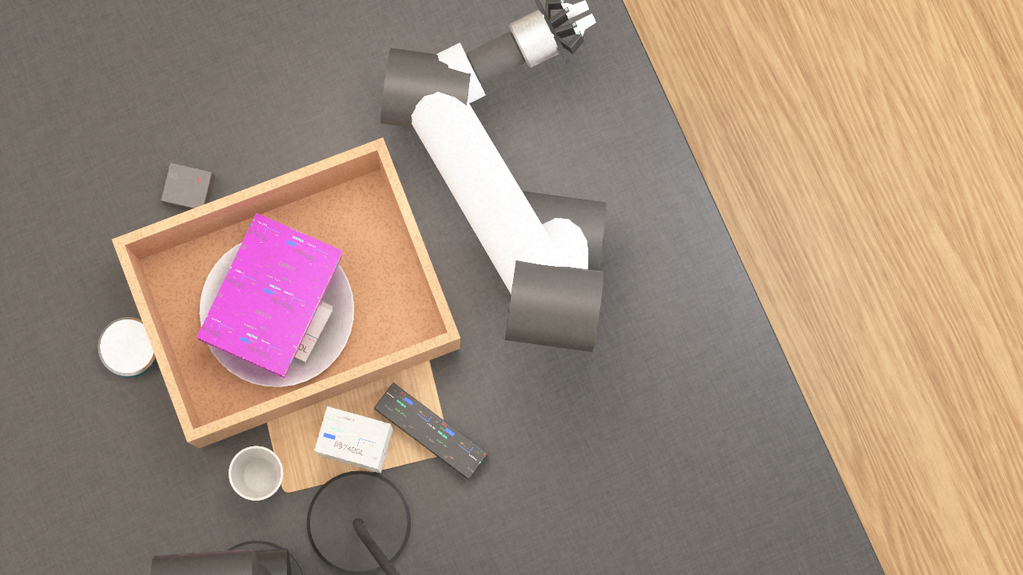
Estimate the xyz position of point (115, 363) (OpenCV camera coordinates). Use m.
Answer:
(-0.565, 0.109, 3.552)

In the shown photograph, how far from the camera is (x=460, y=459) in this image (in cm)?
354.4

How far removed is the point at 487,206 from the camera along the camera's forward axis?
3281 mm

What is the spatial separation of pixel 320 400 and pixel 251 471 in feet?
0.468

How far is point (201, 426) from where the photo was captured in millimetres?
3410

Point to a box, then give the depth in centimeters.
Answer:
(187, 187), 357.3 centimeters

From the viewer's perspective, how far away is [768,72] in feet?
15.041

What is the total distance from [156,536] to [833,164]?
5.248 feet

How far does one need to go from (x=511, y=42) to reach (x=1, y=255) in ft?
2.675

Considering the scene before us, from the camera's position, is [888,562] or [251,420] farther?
[888,562]

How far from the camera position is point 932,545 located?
14.747 ft

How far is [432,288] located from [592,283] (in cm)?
32.3

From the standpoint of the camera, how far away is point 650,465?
11.778 feet

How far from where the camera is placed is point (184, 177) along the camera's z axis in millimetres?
3575

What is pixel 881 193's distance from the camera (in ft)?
14.975

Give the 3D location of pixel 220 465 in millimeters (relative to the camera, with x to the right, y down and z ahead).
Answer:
(-418, 255, 3574)

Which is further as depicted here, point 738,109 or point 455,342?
point 738,109
